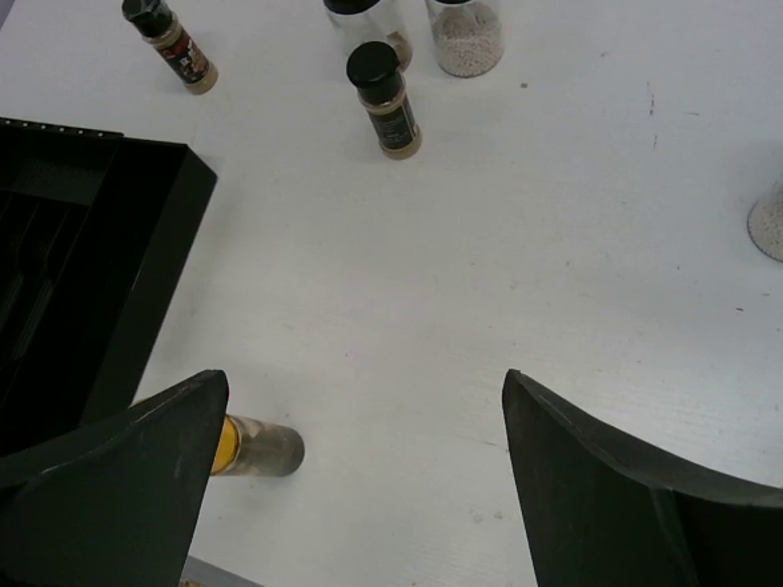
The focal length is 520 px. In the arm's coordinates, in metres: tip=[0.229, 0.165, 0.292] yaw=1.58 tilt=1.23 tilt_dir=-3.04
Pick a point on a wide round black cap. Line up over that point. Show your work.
Wide round black cap: at (374, 63)
Going straight down, the gripper lands at: (471, 460)
Offset right in the image: about -0.045 m
Offset up in the image: about 0.285 m
Image right, in the arm's axes = (cos(yaw), sin(yaw)) = (cos(1.58), sin(1.58)) = (-0.009, 1.000)
Image up, in the arm's axes = (-sin(yaw), cos(yaw)) = (-1.000, -0.009)
Move = offset right * image right + offset up * image up = -0.045 * (-0.009, 1.000) + 0.285 * (-1.000, -0.009) = (-0.285, -0.048) m
New position = tip + move = (0.229, 0.165) + (-0.285, -0.048) = (-0.056, 0.117) m
Distance to move = sqrt((-0.285)^2 + (-0.048)^2) = 0.289 m
Lined up already (within 0.02 m)? 0.289 >= 0.02, so no
